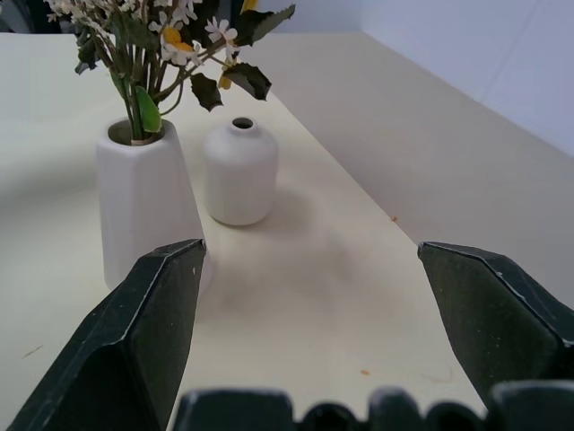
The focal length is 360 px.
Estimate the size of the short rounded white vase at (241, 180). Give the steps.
Physical span ≈ 9.9 cm
Endpoints: (241, 118), (241, 224)
Apparent span = 224 − 118 = 106 px
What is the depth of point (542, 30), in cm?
52.9
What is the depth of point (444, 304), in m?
0.090
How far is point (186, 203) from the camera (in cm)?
22.5
